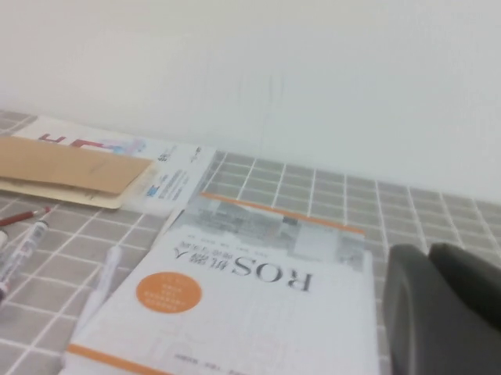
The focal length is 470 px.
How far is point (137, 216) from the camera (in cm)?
56.3
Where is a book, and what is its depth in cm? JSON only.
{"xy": [236, 313], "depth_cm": 36.4}
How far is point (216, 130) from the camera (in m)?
0.76
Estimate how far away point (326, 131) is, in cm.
72.4
